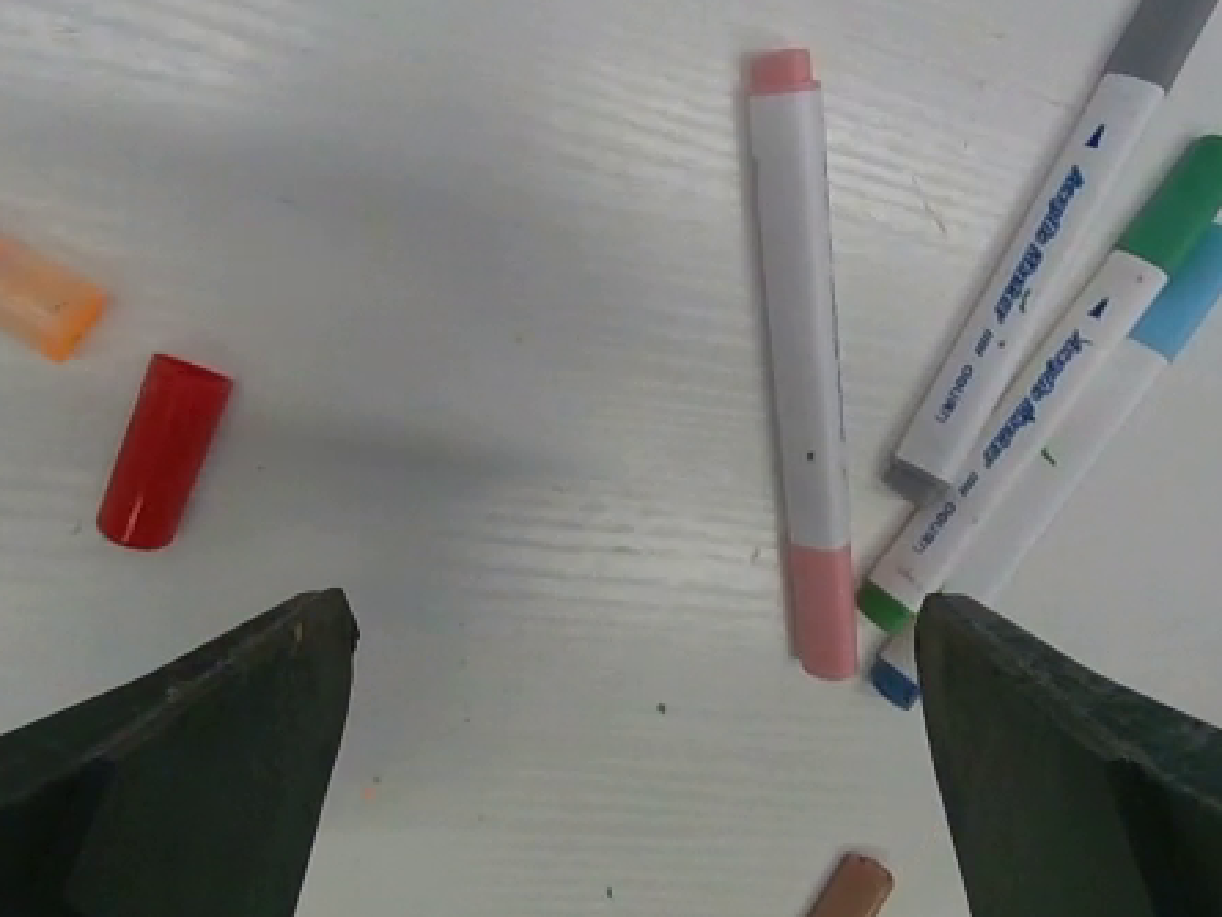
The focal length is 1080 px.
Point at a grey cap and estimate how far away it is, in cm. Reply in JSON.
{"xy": [1176, 9], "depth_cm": 20.5}
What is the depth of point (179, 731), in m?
0.099
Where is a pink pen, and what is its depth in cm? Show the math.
Pixel: (800, 358)
Endpoints: (778, 49), (830, 678)
Apparent size = sqrt((830 - 778)**2 + (678 - 49)**2) = 631 px
True size ~ 12.2 cm
Depth = focal length * true size / apparent size = 1080 * 12.2 / 631 = 20.9 cm
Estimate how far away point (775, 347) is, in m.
0.204
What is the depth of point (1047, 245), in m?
0.210
